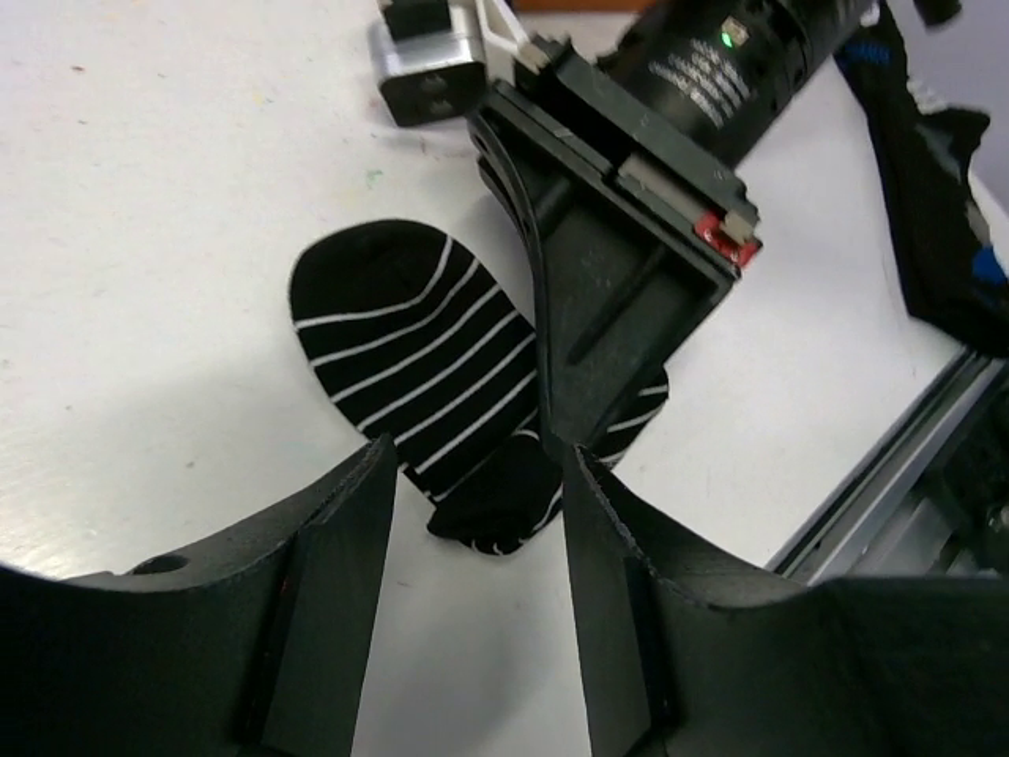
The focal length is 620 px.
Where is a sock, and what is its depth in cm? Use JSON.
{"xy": [418, 347], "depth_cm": 21.8}
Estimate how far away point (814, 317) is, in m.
0.33
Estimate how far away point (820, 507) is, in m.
0.28
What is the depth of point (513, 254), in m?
0.26
